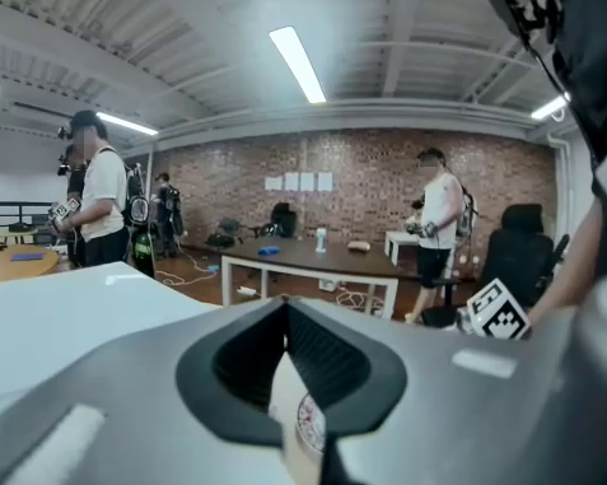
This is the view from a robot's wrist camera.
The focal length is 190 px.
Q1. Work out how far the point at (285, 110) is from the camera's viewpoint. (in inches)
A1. About 97 inches.

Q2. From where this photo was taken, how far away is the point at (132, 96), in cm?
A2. About 190 centimetres.

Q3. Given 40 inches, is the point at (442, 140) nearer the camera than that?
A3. No.

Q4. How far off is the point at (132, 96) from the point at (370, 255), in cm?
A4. About 428 centimetres.

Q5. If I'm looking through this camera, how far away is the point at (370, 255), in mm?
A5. About 1456 millimetres.

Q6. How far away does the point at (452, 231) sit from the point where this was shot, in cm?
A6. About 140 centimetres.

